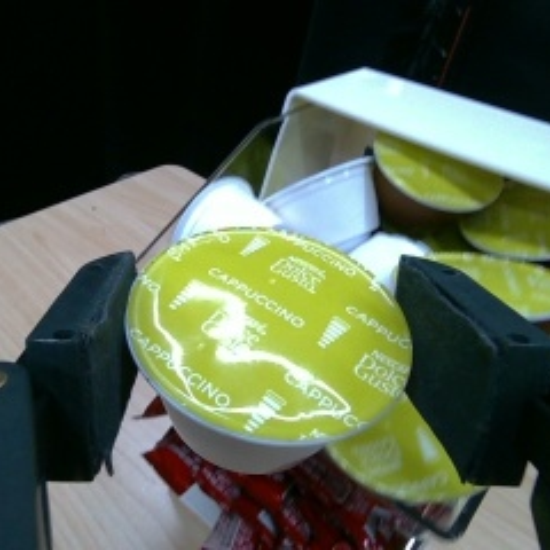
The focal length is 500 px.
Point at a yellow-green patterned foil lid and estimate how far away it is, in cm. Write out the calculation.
Position in the image: (269, 335)
Opposite edges: (126, 325), (409, 345)
Size in the image = sqrt((409 - 126)^2 + (345 - 325)^2) = 284 px
Real size ≈ 5.0 cm
Depth = focal length * real size / size in the image = 500 * 5.0 / 284 = 8.8 cm
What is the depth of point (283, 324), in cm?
8.6
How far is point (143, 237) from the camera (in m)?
0.54
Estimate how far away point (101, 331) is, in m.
0.08
